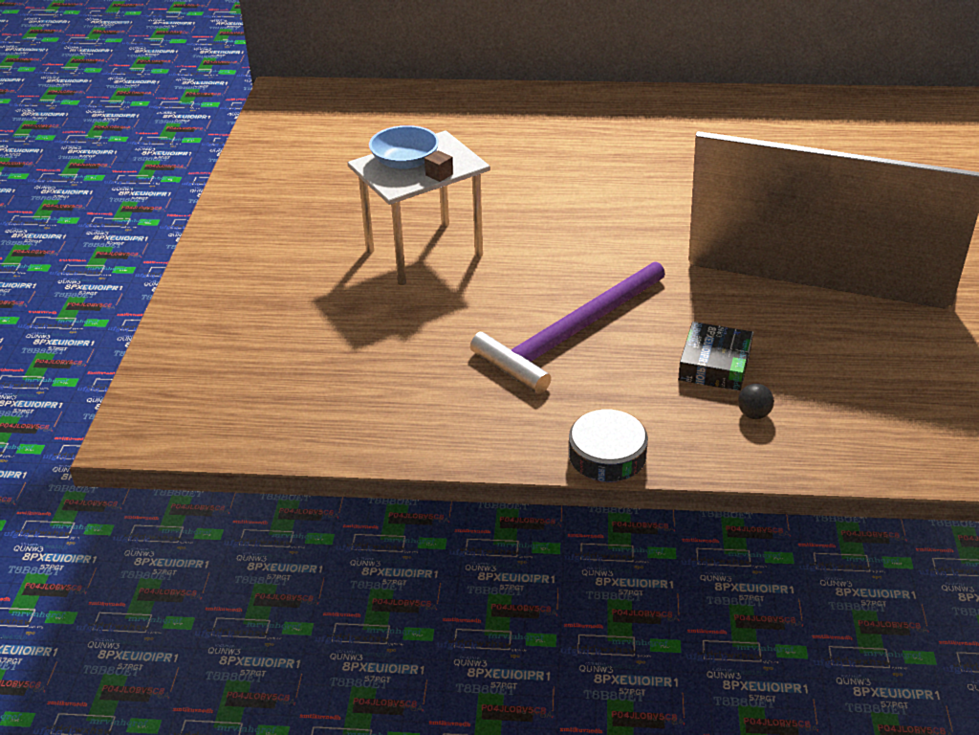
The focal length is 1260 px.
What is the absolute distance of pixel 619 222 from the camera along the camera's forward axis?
1.738 m

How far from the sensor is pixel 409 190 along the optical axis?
1555 millimetres

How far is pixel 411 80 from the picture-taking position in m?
2.083

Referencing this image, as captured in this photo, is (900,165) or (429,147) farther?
(429,147)

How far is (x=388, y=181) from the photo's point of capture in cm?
157.4

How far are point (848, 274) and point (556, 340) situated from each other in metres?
0.383

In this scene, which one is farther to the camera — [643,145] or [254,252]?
[643,145]

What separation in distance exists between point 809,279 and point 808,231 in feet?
0.269

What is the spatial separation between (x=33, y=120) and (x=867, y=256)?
248.3 centimetres

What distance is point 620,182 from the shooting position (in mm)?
1820

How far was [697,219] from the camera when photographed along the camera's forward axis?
1.592 m

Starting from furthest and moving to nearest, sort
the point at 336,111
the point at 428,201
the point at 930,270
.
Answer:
the point at 336,111 > the point at 428,201 > the point at 930,270

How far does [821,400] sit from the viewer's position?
1441 millimetres

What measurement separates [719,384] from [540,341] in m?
0.215

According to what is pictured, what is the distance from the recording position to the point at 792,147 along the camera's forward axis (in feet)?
4.816

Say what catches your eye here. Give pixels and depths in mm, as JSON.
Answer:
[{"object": "can", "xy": [608, 446], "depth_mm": 1339}, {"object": "ball", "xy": [755, 401], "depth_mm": 1393}]

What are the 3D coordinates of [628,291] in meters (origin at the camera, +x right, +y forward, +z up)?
(0.174, 1.579, 0.095)

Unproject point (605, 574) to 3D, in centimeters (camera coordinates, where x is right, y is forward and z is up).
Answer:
(19.0, 206.2, -33.8)
